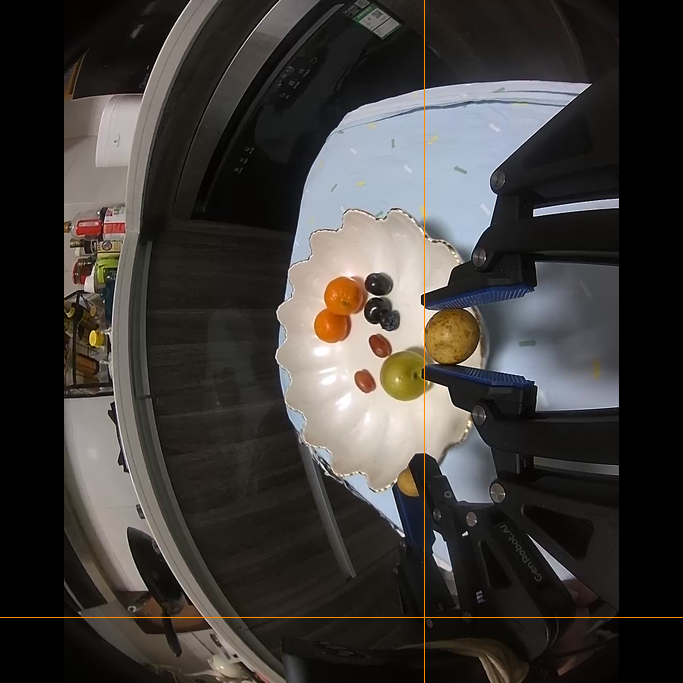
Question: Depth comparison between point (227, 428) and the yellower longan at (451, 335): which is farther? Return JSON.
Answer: {"result": "point (227, 428)"}

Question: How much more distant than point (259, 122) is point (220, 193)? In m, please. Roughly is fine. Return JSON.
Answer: {"result_m": 0.14}

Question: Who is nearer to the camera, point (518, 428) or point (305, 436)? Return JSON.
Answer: {"result": "point (518, 428)"}

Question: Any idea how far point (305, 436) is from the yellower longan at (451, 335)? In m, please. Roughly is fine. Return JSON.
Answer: {"result_m": 0.27}

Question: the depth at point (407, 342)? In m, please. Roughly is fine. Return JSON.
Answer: {"result_m": 0.28}

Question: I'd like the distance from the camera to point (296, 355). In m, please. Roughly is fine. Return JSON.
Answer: {"result_m": 0.36}

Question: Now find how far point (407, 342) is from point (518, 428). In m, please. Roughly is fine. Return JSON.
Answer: {"result_m": 0.22}

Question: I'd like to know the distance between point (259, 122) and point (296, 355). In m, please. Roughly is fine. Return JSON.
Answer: {"result_m": 0.42}

